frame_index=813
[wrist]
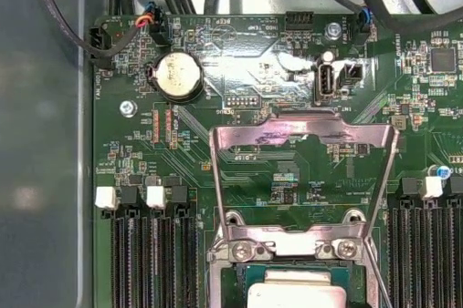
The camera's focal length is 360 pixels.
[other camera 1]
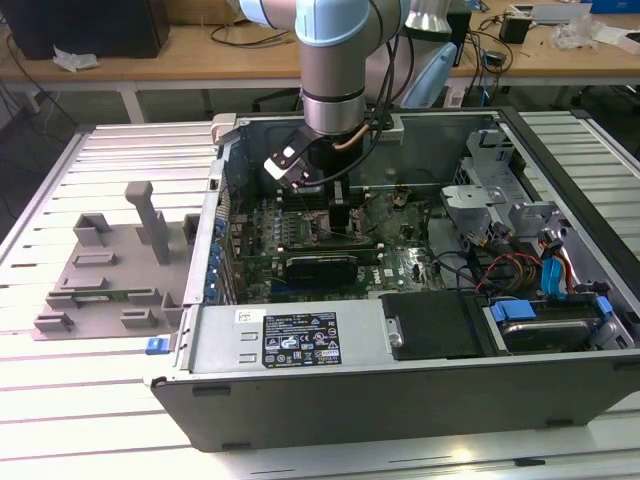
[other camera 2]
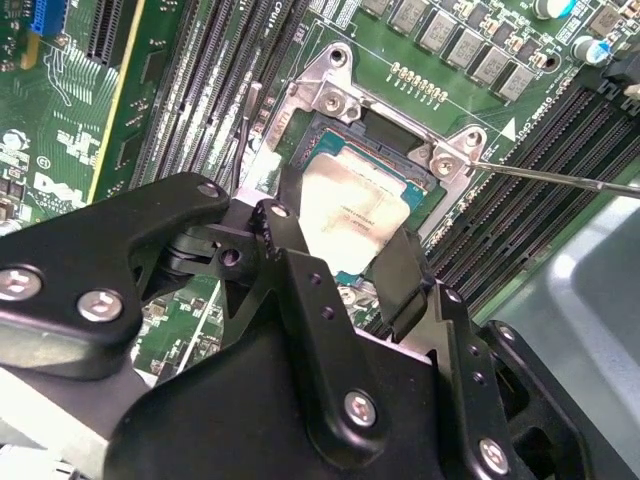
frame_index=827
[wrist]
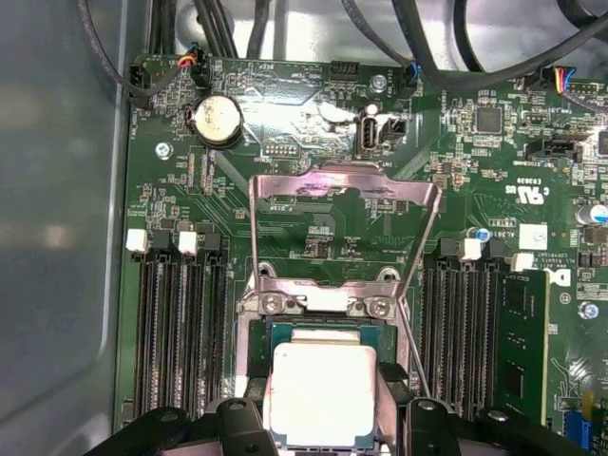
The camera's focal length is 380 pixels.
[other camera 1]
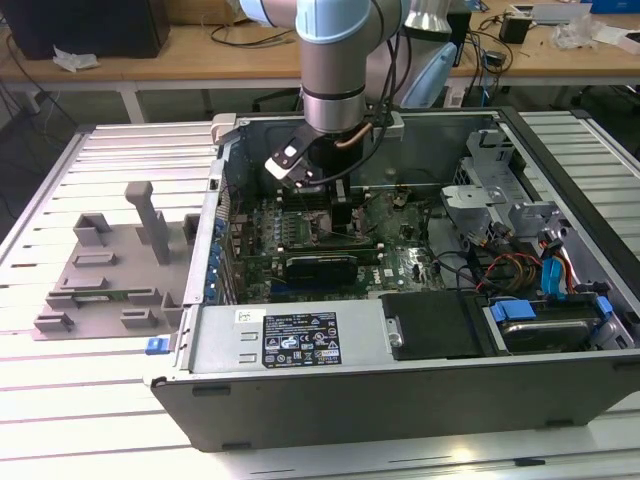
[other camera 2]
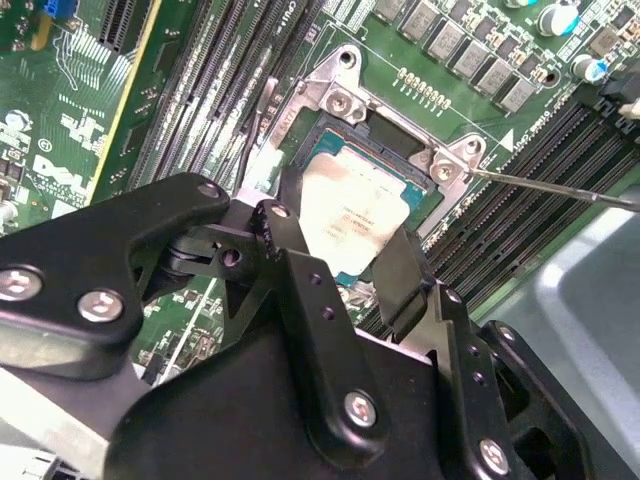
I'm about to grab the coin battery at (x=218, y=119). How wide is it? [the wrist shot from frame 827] approximately 0.023 meters
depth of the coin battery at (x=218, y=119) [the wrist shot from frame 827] approximately 0.164 meters
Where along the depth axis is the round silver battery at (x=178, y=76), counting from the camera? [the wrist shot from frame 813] approximately 0.161 meters
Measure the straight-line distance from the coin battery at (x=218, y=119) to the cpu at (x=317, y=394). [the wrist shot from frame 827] approximately 0.124 meters
